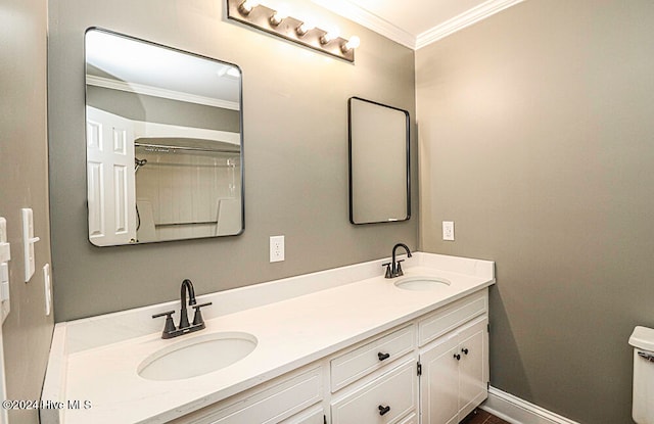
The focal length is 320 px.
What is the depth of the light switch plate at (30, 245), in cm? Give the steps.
Endpoints: (26, 207), (30, 281)
Actual size: about 14.4 cm
Size in the image = sqrt((30 - 26)^2 + (281 - 207)^2) = 74 px
Distance from the camera = focal length * actual size / size in the image = 320 * 14.4 / 74 = 62.3 cm
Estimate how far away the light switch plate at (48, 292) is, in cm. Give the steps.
Endpoints: (46, 263), (49, 315)
Actual size: about 15.0 cm
Size in the image = sqrt((49 - 46)^2 + (315 - 263)^2) = 52 px
Distance from the camera = focal length * actual size / size in the image = 320 * 15.0 / 52 = 92.3 cm
